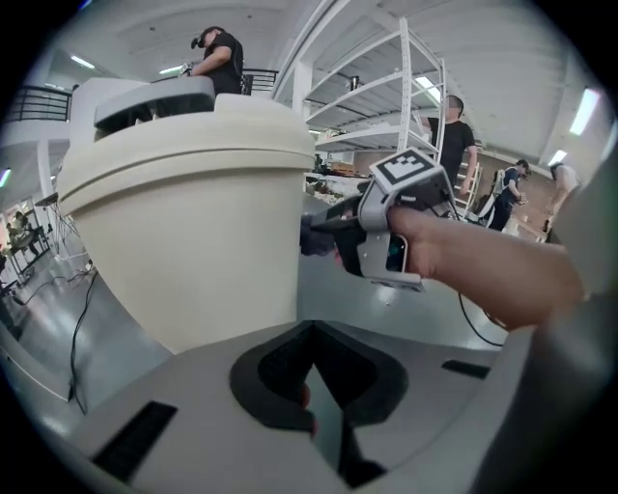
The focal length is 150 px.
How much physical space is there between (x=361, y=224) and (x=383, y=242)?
3.0 centimetres

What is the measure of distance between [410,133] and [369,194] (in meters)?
1.091

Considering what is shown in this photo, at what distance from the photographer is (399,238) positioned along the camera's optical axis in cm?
13.7

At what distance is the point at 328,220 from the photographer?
195 millimetres

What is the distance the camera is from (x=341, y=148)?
1755 millimetres

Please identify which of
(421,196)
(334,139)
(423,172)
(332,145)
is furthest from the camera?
(332,145)

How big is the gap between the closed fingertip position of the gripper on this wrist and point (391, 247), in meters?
0.097

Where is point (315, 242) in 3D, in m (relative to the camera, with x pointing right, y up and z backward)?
(0.007, 0.009, -0.228)

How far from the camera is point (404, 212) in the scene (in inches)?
5.12

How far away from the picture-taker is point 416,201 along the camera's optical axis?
0.148 meters

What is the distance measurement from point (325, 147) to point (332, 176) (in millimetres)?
672

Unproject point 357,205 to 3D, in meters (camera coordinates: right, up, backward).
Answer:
(0.059, 0.053, -0.173)

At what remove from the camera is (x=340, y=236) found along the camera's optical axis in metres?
0.196

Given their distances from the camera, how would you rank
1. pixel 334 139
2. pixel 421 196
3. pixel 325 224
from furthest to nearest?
pixel 334 139 > pixel 325 224 > pixel 421 196

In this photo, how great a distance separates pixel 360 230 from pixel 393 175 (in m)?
0.074

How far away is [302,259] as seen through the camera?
690 mm

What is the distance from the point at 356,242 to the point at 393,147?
171.3cm

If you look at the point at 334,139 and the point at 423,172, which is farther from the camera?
the point at 334,139

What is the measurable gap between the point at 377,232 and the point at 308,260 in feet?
1.789

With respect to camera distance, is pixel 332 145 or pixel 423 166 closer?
pixel 423 166

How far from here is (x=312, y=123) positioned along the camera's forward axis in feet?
6.228

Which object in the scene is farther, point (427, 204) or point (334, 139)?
point (334, 139)

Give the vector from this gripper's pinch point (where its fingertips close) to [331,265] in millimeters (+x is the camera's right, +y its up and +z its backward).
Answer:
(87, -25, -537)

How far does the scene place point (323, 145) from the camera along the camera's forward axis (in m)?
1.627

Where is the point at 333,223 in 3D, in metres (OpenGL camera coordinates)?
(0.031, 0.033, -0.189)
